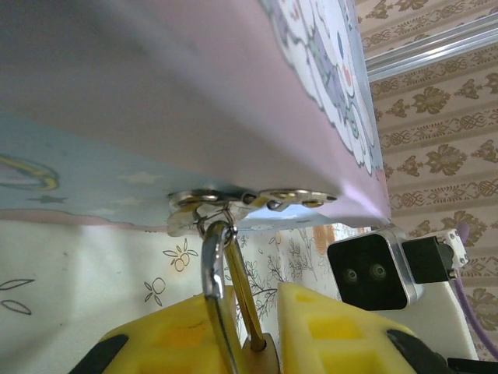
the shackle @ x=214, y=265 offset from gripper (L/R) (millimeters; count left as positive) = +9
the shackle @ x=214, y=265 camera depth (millimeters) = 57
